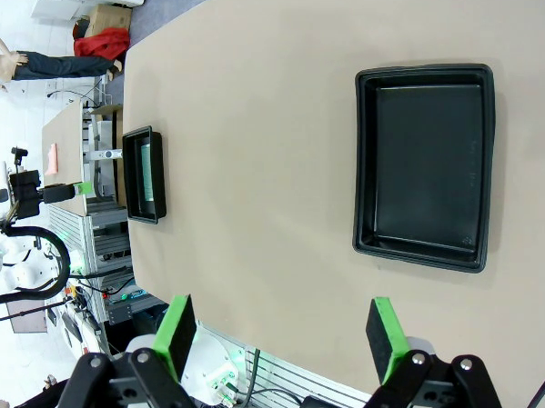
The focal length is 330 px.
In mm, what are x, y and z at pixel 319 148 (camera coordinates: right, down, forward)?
(57, -67, 386)

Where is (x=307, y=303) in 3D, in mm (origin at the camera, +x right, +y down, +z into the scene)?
(47, 134, 424)

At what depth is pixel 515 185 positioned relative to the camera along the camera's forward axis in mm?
247

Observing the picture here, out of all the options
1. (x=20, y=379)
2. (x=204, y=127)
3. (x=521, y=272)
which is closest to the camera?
(x=521, y=272)

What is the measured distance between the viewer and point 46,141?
1.92 metres

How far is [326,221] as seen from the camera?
0.39 meters

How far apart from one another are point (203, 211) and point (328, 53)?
0.33 meters

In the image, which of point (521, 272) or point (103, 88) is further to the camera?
point (103, 88)

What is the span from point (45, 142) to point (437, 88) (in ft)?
8.15

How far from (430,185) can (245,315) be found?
353mm

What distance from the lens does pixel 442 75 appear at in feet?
0.86

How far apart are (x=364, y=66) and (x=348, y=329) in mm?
319

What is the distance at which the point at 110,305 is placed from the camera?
5.483ft

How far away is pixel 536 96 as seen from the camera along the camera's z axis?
0.722 feet

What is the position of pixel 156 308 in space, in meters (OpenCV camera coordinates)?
(-0.811, 0.727, 2.096)

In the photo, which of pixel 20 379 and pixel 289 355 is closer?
pixel 289 355

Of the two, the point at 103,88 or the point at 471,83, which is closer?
the point at 471,83

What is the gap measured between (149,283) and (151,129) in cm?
36.5

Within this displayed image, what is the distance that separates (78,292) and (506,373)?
1.91 meters

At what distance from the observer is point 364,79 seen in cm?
30.7

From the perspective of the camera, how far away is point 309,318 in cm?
42.4

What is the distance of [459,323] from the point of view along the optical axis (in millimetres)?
293

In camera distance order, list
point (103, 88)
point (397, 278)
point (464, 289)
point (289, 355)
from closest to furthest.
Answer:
point (464, 289), point (397, 278), point (289, 355), point (103, 88)
